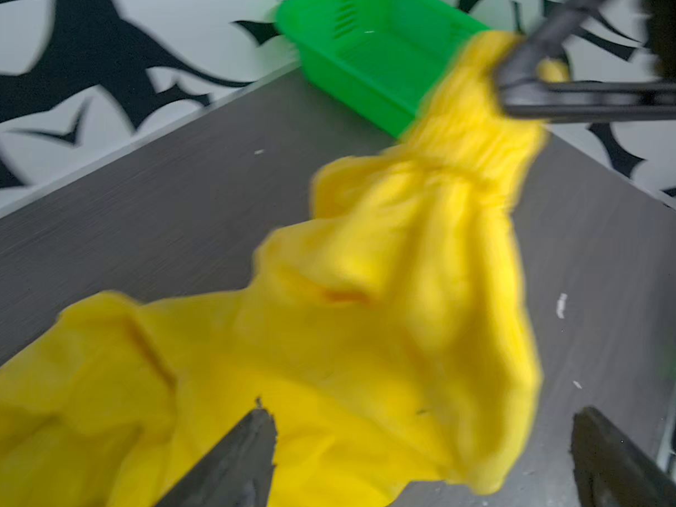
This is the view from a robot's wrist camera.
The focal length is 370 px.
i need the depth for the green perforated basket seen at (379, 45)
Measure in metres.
0.692 metres
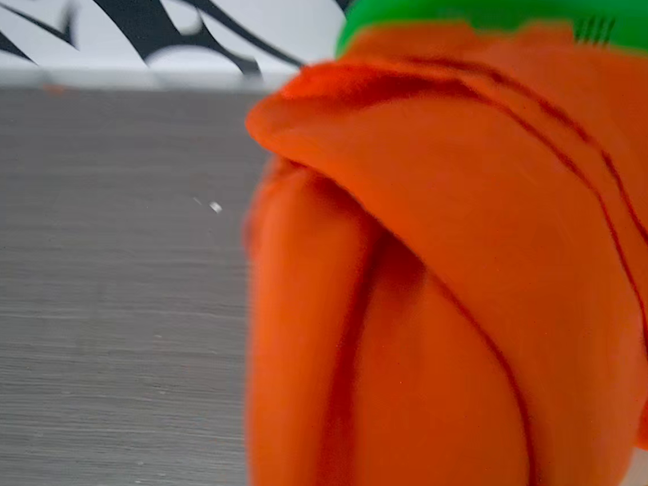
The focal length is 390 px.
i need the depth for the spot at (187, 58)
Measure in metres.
0.420 metres
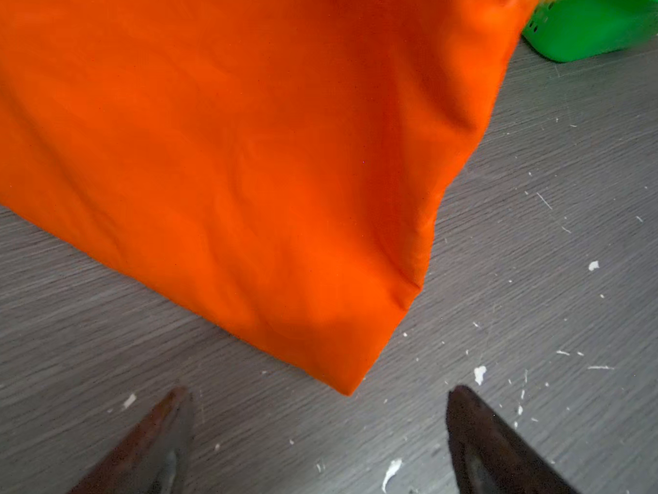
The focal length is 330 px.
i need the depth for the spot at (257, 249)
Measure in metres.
0.140 metres
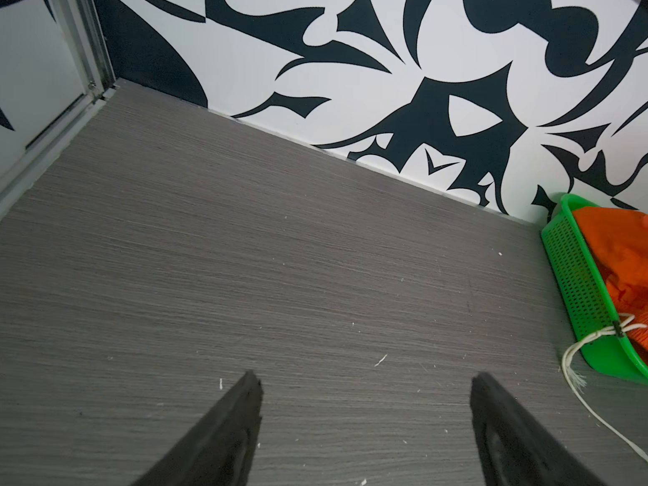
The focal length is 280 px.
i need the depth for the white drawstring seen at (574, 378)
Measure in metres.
0.437 metres
